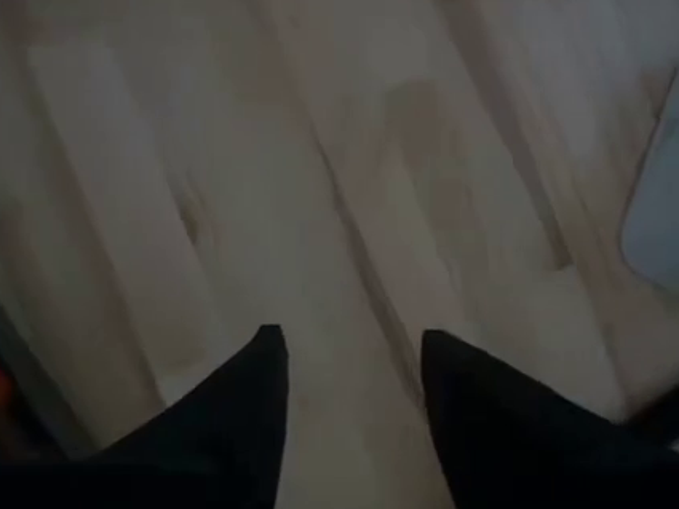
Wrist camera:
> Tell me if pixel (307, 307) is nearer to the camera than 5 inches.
No.
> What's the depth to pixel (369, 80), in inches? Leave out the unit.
12.6
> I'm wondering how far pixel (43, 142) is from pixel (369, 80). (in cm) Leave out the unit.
18.8
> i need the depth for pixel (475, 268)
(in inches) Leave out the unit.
13.2
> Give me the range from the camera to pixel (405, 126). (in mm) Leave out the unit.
325
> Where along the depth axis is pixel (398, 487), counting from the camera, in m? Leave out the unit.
0.312
